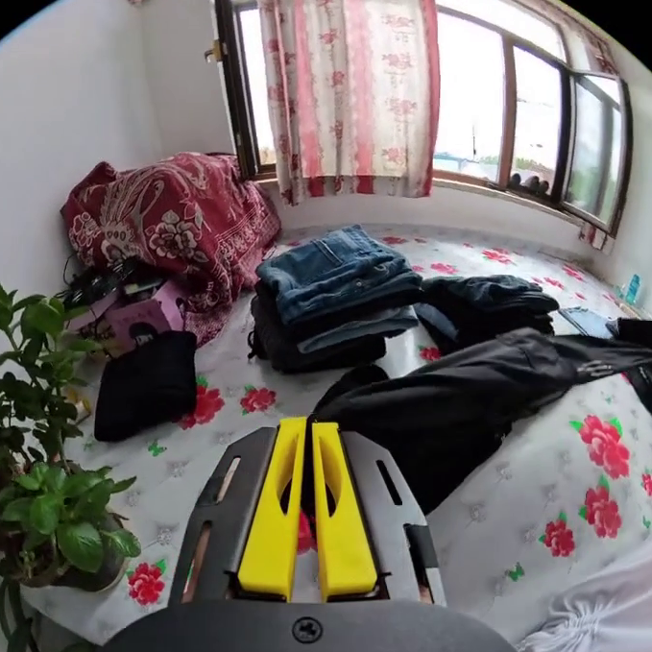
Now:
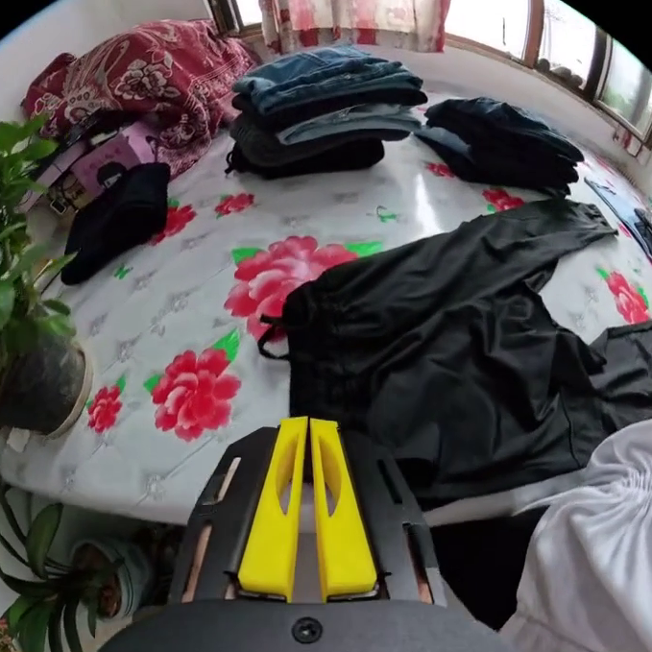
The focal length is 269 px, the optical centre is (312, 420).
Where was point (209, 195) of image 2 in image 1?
[235, 382]
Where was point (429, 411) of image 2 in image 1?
hidden
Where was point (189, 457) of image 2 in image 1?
hidden
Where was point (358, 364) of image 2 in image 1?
hidden
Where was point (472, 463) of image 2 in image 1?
hidden
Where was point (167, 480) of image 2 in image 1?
out of view
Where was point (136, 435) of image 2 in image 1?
hidden
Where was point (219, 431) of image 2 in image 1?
hidden
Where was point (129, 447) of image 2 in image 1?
hidden
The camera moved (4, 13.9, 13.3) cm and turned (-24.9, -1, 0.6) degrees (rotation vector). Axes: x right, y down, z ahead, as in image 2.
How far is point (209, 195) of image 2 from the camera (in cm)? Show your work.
Match in image 1: (235, 382)
Lens distortion: too large to triangulate
Estimated depth ≈ 48.4 cm
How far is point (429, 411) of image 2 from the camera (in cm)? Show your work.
Match in image 1: hidden, so can't triangulate
Estimated depth ≈ 30.5 cm
